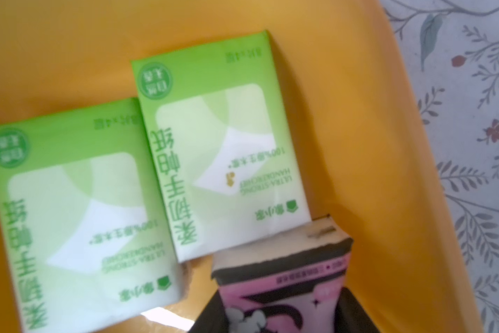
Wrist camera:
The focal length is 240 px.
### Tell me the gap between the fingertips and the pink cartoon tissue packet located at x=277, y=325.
0.023 meters

